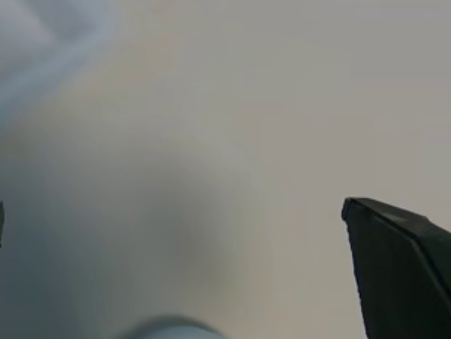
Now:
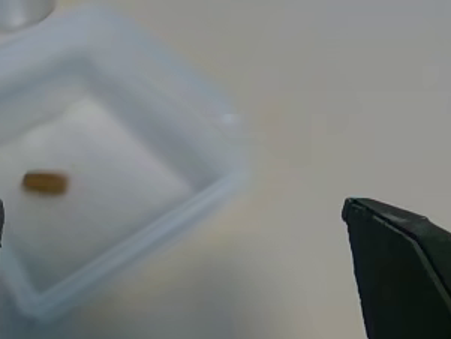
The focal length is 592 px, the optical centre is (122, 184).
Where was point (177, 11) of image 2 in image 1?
out of view
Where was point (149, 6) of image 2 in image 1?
out of view
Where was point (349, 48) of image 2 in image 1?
out of view
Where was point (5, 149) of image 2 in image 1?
out of view
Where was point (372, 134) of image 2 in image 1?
out of view
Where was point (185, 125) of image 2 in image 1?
out of view
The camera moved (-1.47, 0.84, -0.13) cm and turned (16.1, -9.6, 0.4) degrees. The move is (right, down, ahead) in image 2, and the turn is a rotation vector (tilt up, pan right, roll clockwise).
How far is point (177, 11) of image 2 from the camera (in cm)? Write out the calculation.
Same point in image 1: out of view, so can't triangulate
Depth: about 35.1 cm
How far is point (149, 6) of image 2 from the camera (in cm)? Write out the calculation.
Same point in image 1: out of view, so can't triangulate
Depth: about 35.5 cm
